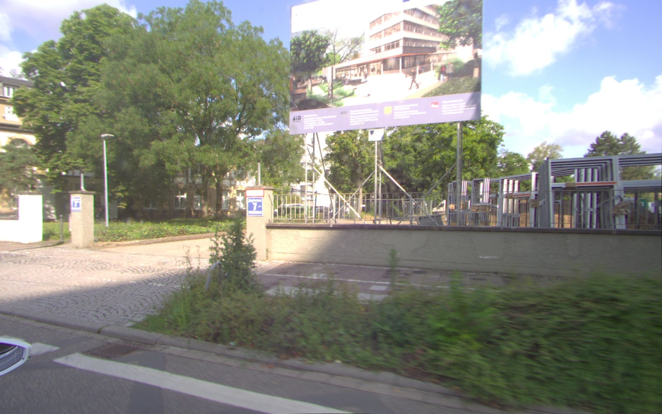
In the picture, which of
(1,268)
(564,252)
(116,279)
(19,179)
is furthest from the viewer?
(19,179)

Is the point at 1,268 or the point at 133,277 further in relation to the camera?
the point at 1,268

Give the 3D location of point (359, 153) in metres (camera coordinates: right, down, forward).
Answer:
(2.82, -5.89, 34.64)

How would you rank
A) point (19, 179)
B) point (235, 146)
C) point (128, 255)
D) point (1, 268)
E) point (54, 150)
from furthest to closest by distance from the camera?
point (54, 150) → point (19, 179) → point (235, 146) → point (128, 255) → point (1, 268)

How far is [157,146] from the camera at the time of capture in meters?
17.7

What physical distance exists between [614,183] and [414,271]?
4.80 meters

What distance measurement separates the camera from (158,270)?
848cm

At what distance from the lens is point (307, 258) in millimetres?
8980

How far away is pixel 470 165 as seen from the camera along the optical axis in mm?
33994

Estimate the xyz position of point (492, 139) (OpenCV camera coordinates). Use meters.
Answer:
(14.05, -6.22, 29.52)

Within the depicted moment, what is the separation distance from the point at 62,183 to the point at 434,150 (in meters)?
33.2

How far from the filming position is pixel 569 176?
9054mm

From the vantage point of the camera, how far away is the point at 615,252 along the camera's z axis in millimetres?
6537

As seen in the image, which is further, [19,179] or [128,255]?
[19,179]

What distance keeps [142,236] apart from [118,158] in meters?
10.7

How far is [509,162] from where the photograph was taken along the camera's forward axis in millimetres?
74679

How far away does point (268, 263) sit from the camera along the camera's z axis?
9286mm

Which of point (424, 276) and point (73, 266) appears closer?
point (424, 276)

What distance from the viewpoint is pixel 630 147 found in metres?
69.6

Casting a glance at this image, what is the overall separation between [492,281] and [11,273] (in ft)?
37.7

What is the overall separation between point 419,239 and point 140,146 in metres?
19.1

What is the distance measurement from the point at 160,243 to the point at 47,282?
6.50m

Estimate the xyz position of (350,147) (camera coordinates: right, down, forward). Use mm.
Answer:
(1911, -6428, 34149)
